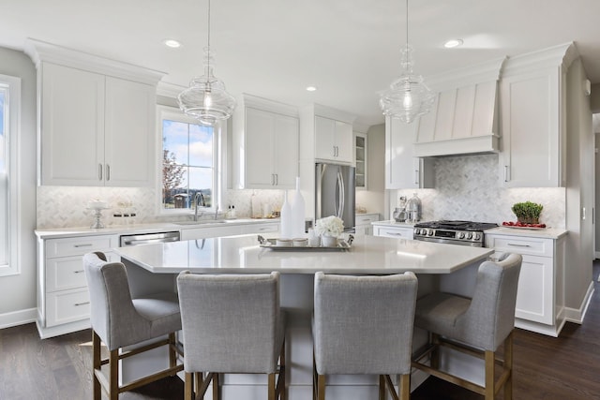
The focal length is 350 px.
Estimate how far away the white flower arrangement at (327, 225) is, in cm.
225.4
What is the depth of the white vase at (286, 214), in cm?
245.1
